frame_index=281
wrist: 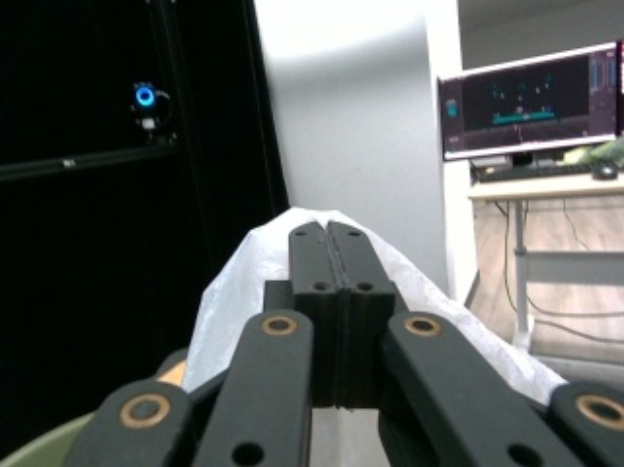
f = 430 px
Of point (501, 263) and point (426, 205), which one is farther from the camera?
point (501, 263)
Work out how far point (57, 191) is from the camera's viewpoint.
4 ft
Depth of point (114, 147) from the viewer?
5 ft
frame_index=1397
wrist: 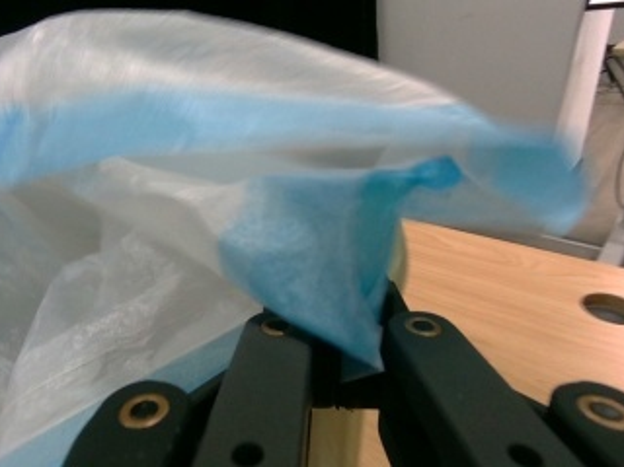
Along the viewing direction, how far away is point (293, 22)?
5 ft
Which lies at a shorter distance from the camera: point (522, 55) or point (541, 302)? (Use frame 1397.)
point (541, 302)
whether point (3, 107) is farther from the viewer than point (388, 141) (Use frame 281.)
no
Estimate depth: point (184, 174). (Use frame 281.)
5 ft
